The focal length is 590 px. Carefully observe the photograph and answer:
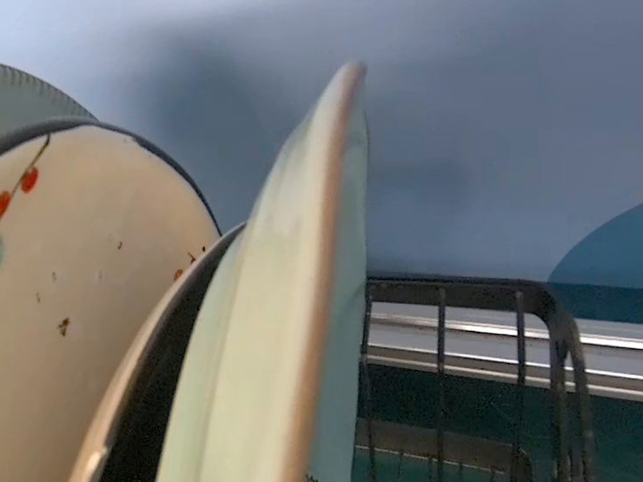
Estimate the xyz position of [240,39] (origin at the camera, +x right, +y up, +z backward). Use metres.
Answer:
(-0.040, 0.089, -0.281)

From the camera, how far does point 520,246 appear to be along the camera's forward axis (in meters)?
0.386

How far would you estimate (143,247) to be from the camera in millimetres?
172

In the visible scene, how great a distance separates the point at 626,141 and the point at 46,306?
269mm

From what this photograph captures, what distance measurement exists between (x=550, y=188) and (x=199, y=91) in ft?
0.601

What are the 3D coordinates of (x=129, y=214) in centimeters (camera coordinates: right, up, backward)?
(-5.5, 0.7, -16.2)

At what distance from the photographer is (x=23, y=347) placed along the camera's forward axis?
0.125m

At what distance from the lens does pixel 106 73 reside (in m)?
0.308

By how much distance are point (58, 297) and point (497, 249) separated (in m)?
0.301

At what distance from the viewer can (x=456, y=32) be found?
27.1 centimetres

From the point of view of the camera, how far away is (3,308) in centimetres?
11.7

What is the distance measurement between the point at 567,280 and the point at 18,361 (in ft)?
1.157

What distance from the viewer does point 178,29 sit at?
0.279 meters

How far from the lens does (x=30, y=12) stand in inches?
10.96

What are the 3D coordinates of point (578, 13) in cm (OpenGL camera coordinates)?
(8.9, 7.9, -26.1)

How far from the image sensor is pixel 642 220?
0.353m
